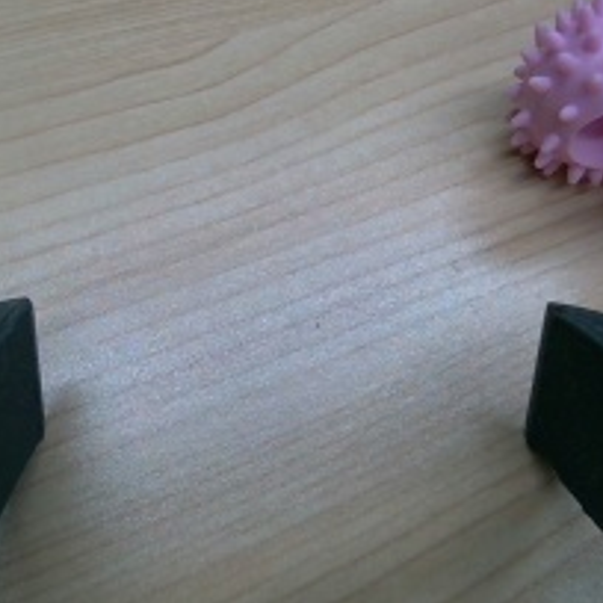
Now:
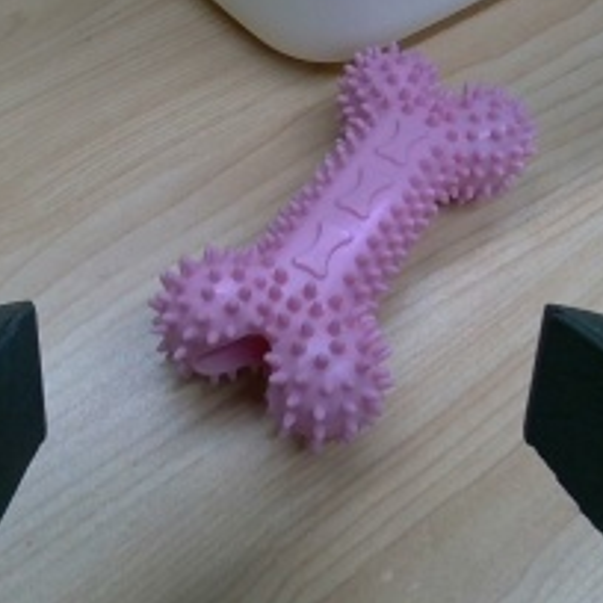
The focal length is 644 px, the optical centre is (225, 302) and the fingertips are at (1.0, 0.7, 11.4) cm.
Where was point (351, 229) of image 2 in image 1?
out of view
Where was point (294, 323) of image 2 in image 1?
out of view
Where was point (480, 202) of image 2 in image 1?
out of view
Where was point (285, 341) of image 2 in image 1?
out of view
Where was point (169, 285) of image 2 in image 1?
[546, 38]
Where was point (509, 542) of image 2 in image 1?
out of view
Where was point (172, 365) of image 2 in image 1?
[513, 158]
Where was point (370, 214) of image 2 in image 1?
out of view
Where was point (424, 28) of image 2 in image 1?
out of view
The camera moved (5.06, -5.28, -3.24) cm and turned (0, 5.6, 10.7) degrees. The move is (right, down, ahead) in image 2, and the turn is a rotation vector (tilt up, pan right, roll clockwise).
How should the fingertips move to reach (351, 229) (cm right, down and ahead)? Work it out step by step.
Match in image 1: out of view, so can't triangulate
Depth by eye ≈ 15.2 cm
Right of the camera = (x - centre x) · depth / focal length = (351 - 225) · 15.2 / 644 = 3.0 cm
Down from the camera = (y - centre y) · depth / focal length = (229 - 302) · 15.2 / 644 = -1.7 cm
Offset = (right, down, depth) - fingertips = (3.0, -1.7, 15.2) - (1.0, 0.7, 11.4) = (2.0, -2.4, 3.8) cm
Would the fingertips close on that exact spot? no
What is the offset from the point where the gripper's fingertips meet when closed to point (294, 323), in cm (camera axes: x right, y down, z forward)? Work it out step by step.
Match in image 1: out of view, so can't triangulate
Depth by eye ≈ 14.0 cm
Right of the camera = (x - centre x) · depth / focal length = (294 - 225) · 14.0 / 644 = 1.5 cm
Down from the camera = (y - centre y) · depth / focal length = (323 - 302) · 14.0 / 644 = 0.5 cm
Offset = (right, down, depth) - fingertips = (1.5, 0.5, 14.0) - (1.0, 0.7, 11.4) = (0.5, -0.2, 2.6) cm
Would the fingertips close on that exact spot? no
